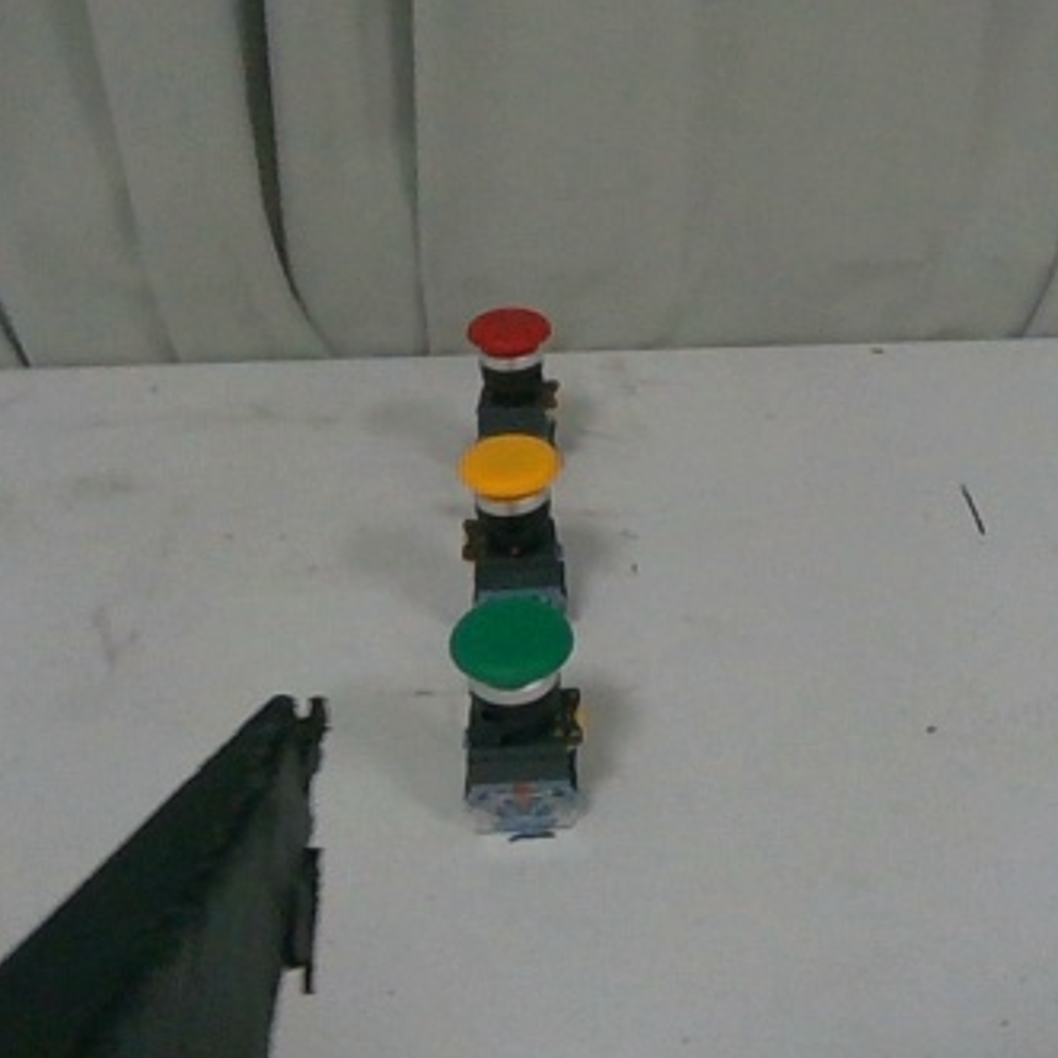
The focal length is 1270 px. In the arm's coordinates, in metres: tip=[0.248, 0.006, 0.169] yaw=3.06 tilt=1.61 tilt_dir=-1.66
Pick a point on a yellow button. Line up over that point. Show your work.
Yellow button: at (511, 508)
Going straight down, the gripper lands: below the picture
Offset right in the picture ≈ -0.044 m
Offset up in the picture ≈ 0.328 m
Picture right, in the arm's axes = (cos(yaw), sin(yaw)) = (cos(3.06), sin(3.06)) = (-0.997, 0.082)
Picture up, in the arm's axes = (-sin(yaw), cos(yaw)) = (-0.082, -0.997)
Move = offset right * picture right + offset up * picture up = -0.044 * (-0.997, 0.082) + 0.328 * (-0.082, -0.997) = (0.017, -0.331) m
New position = tip + move = (0.248, 0.006) + (0.017, -0.331) = (0.265, -0.325) m
Distance to move = sqrt(0.017^2 + (-0.331)^2) = 0.331 m
Lined up before the move (within 0.02 m)? 0.331 >= 0.02, so no
